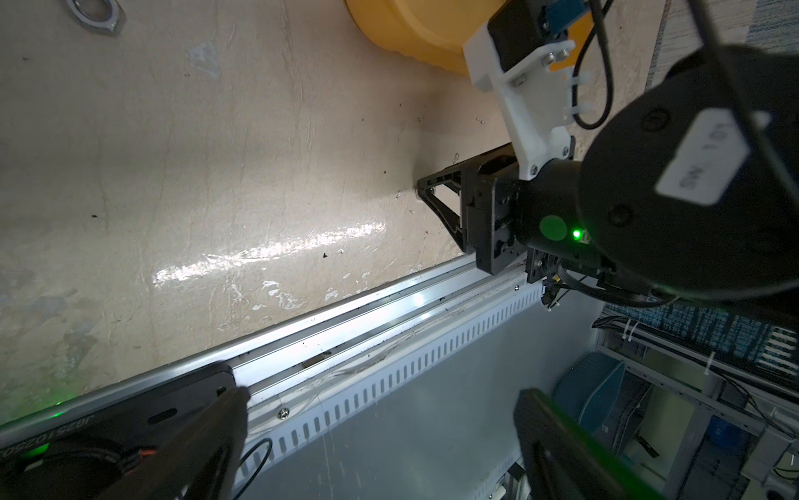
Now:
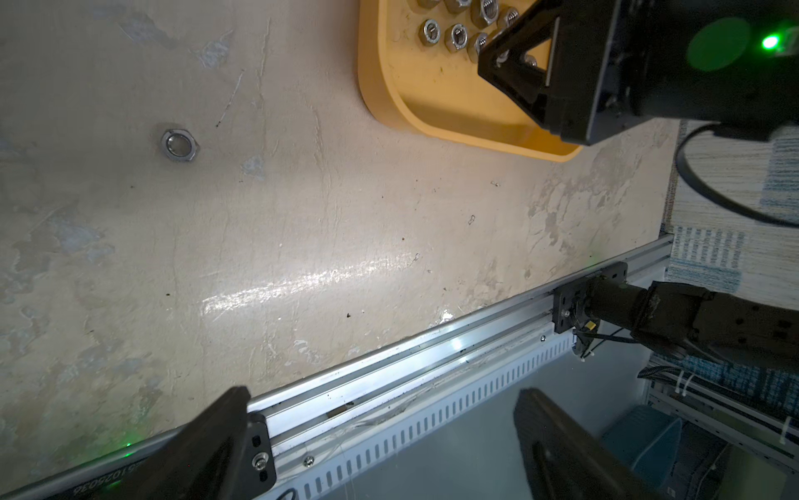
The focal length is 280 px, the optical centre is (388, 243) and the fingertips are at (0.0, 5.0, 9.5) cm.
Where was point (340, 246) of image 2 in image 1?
[314, 174]
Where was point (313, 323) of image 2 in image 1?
[285, 262]
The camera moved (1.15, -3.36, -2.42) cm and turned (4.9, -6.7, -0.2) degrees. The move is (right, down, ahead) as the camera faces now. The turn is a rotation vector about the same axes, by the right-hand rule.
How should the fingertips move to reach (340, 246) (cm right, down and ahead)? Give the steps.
Match in image 1: (314, 174)
Lens distortion: small, but non-square pixels can throw off triangulation
Depth by eye: about 24.6 cm
Right of the camera = (x - centre x) * depth / focal length = (340 - 388) * 24.6 / 280 = -4.2 cm
Down from the camera = (y - centre y) * depth / focal length = (246 - 243) * 24.6 / 280 = 0.3 cm
Offset = (right, down, depth) - fingertips = (-4.2, 0.3, 24.6) - (0.0, 5.0, 9.5) = (-4.2, -4.7, 15.1) cm
If I closed now, would that point be between the fingertips? no
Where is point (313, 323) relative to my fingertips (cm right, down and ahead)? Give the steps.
Match in image 1: (285, 262)
Lens distortion: small, but non-square pixels can throw off triangulation
Depth by eye: about 24.8 cm
Right of the camera: about -6.6 cm
Down from the camera: about 6.6 cm
Offset = (right, down, depth) - fingertips = (-6.6, 6.6, 24.8) - (0.0, 5.0, 9.5) = (-6.6, 1.6, 15.3) cm
If I closed now, would that point be between the fingertips? no
